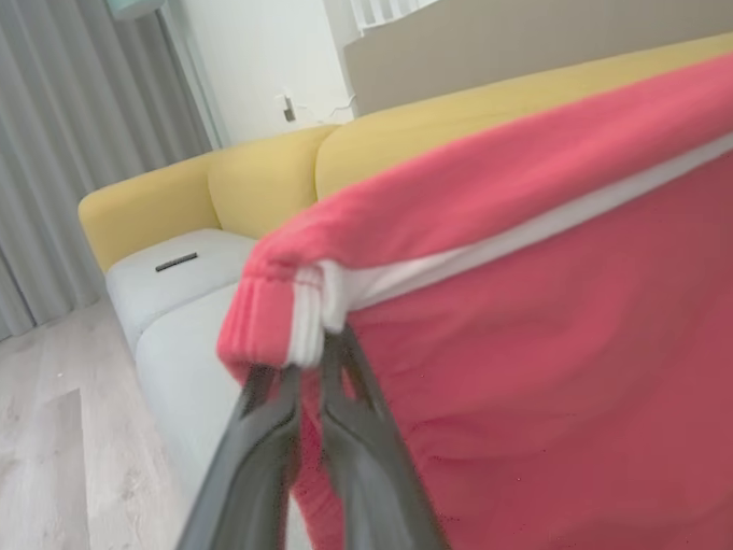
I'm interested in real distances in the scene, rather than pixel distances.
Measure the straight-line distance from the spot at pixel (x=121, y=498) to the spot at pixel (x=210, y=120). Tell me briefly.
About 8.3 ft, straight-line.
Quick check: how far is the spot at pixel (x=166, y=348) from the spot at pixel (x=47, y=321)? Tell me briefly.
roughly 8.2 ft
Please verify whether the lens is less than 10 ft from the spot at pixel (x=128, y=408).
yes
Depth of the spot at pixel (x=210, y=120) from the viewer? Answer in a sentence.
Its depth is about 10.5 ft.
